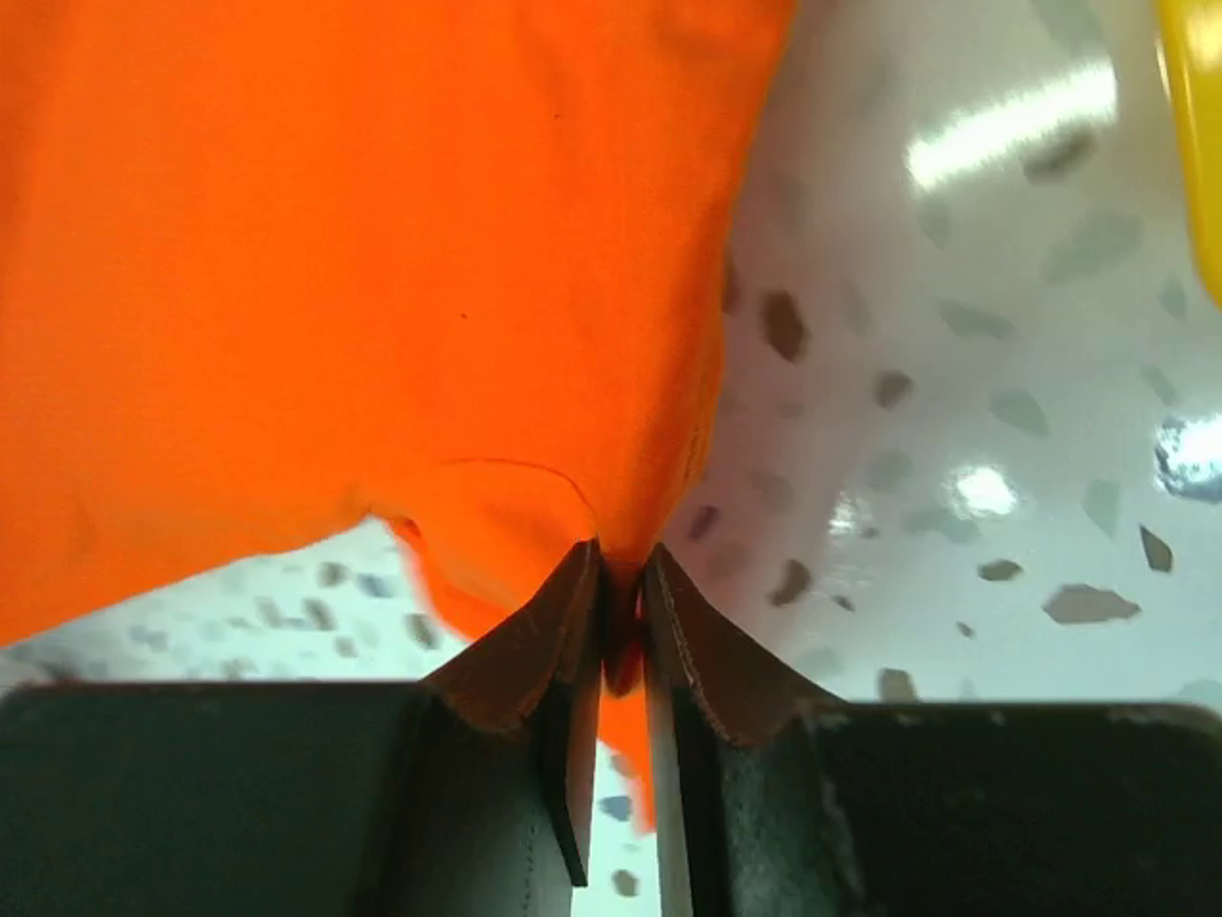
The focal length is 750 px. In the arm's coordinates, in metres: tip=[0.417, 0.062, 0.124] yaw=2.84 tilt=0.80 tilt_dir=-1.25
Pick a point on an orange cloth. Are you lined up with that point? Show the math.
Orange cloth: at (346, 258)
Where the gripper would land if lowered straight down: (792, 458)
Offset right in the picture ~ -0.164 m
Offset up in the picture ~ 0.061 m
Picture right, in the arm's axes = (cos(yaw), sin(yaw)) = (cos(2.84), sin(2.84)) = (-0.955, 0.297)
Picture up, in the arm's axes = (-sin(yaw), cos(yaw)) = (-0.297, -0.955)
Move = offset right * picture right + offset up * picture up = -0.164 * (-0.955, 0.297) + 0.061 * (-0.297, -0.955) = (0.139, -0.107) m
New position = tip + move = (0.417, 0.062) + (0.139, -0.107) = (0.556, -0.045) m
Distance to move = sqrt(0.139**2 + (-0.107)**2) = 0.175 m
Lined up (within 0.02 m)? 0.175 >= 0.02, so no
